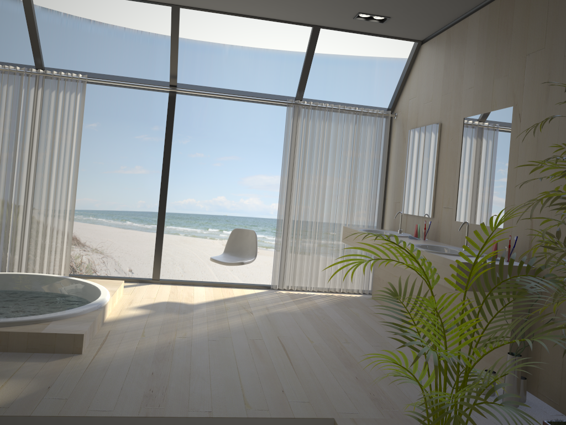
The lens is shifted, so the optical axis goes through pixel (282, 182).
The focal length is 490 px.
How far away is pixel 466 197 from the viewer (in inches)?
156

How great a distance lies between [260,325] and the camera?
3.98 metres

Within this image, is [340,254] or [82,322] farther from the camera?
[340,254]

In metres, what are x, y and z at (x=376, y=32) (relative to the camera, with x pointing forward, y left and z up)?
(4.87, -0.93, 1.50)

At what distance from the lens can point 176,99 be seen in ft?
50.1

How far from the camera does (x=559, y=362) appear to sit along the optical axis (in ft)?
9.24

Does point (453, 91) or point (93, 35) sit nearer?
point (453, 91)

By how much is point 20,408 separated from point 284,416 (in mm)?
1247

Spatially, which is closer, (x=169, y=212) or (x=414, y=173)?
(x=414, y=173)

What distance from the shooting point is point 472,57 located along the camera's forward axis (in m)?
4.03

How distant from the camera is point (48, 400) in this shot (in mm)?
2384

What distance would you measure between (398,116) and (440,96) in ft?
3.18

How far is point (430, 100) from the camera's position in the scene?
472cm

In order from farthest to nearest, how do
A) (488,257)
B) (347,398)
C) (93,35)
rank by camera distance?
(93,35) > (347,398) > (488,257)

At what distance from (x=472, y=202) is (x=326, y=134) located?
2009 millimetres

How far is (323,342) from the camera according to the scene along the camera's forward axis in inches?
145

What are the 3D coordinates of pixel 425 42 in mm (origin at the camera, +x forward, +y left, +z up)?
(4934, -1441, 1418)

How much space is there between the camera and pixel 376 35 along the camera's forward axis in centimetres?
493

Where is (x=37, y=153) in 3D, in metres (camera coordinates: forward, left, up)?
(4.90, 2.45, 0.30)

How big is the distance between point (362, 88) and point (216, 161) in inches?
203

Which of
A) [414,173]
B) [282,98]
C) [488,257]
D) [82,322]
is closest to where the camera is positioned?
[488,257]

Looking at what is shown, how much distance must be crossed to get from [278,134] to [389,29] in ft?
35.9

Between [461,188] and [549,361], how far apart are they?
152 cm
